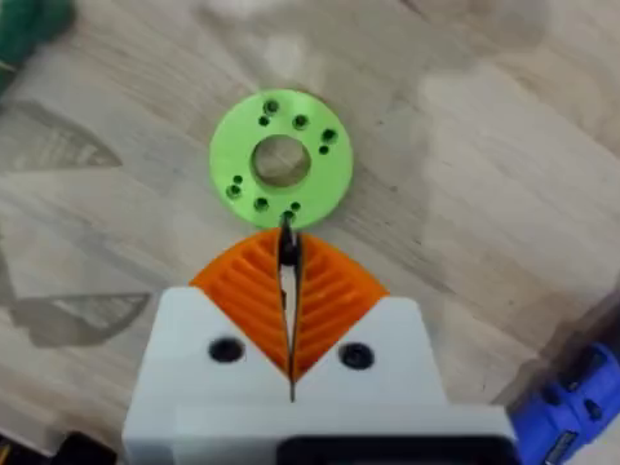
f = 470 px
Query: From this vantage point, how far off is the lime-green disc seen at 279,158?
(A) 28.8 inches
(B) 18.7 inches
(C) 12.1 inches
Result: (C) 12.1 inches
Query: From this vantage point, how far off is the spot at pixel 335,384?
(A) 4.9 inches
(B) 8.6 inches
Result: (A) 4.9 inches
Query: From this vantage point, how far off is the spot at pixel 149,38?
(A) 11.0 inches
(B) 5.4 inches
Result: (A) 11.0 inches
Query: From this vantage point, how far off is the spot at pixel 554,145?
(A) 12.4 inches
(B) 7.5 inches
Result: (A) 12.4 inches
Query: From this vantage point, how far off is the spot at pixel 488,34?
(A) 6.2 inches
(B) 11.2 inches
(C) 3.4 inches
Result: (B) 11.2 inches
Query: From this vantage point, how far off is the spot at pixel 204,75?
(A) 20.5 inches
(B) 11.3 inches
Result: (B) 11.3 inches
